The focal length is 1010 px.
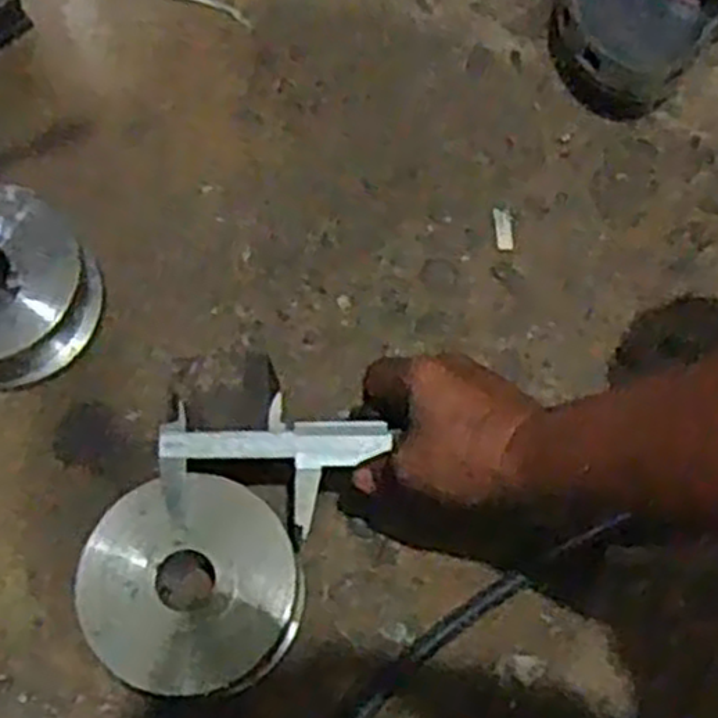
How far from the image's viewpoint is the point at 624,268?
2.391ft

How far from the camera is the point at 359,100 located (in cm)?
77.5

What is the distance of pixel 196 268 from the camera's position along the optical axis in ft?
2.398

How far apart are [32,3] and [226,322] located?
33.7 centimetres

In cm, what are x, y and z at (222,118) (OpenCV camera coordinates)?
(-10.5, -18.4, 77.4)

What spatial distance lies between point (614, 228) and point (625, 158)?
0.189 ft

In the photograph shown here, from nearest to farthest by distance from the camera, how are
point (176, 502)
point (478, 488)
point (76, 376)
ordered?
point (478, 488) → point (176, 502) → point (76, 376)

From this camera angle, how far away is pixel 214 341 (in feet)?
2.320

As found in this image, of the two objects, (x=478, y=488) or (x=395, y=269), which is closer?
(x=478, y=488)

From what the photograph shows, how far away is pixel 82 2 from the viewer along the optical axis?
32.45 inches

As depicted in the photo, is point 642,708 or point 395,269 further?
point 395,269

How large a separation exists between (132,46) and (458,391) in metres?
0.445

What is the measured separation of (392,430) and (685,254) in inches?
11.18

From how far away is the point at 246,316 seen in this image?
2.330ft

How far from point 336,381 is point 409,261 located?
10.8 centimetres

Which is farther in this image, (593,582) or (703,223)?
(703,223)

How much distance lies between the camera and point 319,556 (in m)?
0.646

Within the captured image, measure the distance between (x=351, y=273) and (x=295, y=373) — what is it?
0.284 ft

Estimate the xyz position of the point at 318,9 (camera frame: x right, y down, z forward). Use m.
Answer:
(-0.033, -0.282, 0.814)

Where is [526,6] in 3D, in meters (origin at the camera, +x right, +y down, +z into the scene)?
(0.134, -0.282, 0.806)

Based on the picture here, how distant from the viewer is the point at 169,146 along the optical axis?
76.7 centimetres

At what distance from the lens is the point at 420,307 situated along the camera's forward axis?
719 millimetres

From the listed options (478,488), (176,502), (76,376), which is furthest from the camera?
(76,376)
